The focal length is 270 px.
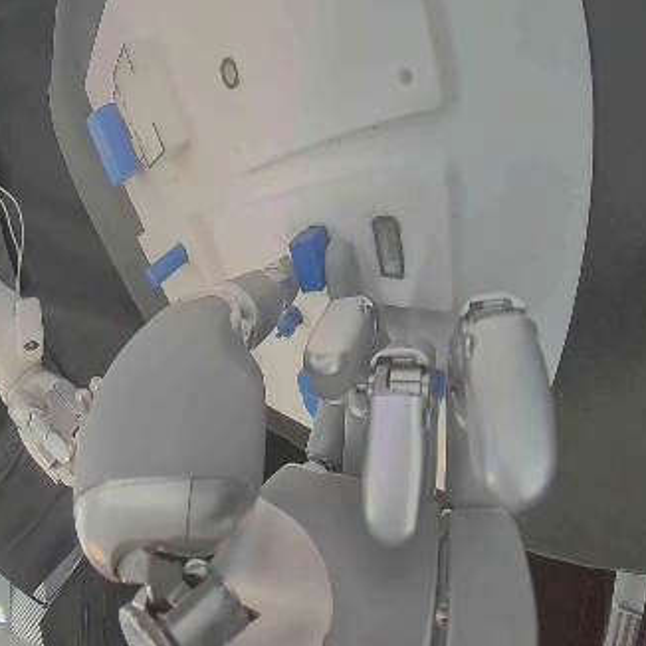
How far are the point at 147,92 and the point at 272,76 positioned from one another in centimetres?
9.9

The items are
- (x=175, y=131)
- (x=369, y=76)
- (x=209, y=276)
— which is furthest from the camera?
(x=209, y=276)

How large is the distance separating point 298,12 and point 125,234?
1.420 feet

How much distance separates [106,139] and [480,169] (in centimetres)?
28.1

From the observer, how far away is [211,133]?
5.49 inches

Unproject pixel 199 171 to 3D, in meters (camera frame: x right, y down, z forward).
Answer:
(-0.087, -0.087, 0.165)

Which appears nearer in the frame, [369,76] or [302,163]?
[369,76]

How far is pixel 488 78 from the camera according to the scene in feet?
0.208

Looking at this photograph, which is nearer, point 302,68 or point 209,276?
point 302,68

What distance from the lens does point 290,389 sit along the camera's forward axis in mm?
278

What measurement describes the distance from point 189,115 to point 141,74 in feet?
0.132

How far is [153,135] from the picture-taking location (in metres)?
0.137

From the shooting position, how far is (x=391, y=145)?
0.094 metres

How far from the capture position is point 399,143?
92 millimetres

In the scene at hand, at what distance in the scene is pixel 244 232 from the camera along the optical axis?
0.174 m

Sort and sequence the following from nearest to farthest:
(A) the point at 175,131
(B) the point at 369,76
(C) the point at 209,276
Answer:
1. (B) the point at 369,76
2. (A) the point at 175,131
3. (C) the point at 209,276

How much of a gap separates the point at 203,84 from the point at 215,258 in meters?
0.119

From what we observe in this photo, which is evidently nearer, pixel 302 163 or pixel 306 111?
pixel 306 111

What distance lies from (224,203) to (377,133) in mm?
116

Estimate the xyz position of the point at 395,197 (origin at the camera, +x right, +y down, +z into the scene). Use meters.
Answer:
(0.029, -0.039, 0.099)

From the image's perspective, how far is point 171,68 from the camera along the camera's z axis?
12.3cm

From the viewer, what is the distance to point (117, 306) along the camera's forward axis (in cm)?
94.9

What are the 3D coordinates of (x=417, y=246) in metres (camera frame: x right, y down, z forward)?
(0.039, -0.025, 0.105)
